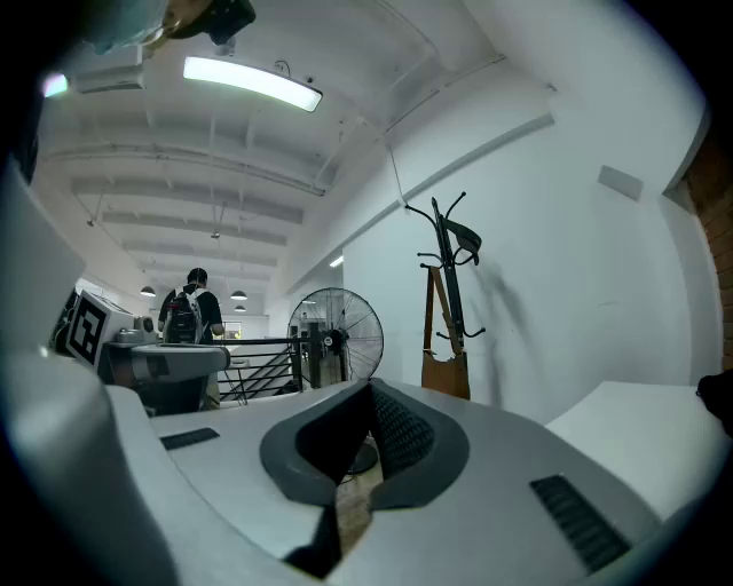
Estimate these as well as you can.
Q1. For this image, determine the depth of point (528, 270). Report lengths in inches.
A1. 26.8 in

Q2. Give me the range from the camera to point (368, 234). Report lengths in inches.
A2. 69.9 in

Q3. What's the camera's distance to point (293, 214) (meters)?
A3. 3.629 m

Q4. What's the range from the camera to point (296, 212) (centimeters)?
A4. 364.9 cm

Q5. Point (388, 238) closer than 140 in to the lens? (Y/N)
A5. Y

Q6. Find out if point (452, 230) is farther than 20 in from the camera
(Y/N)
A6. Y

